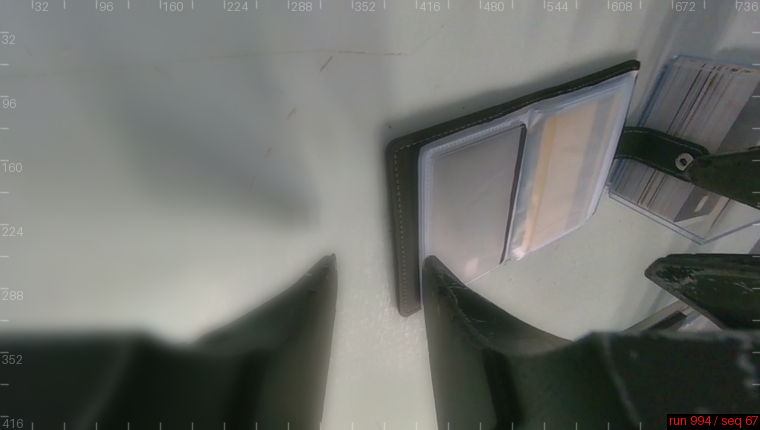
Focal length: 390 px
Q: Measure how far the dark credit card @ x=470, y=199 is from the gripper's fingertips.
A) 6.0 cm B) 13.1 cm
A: A
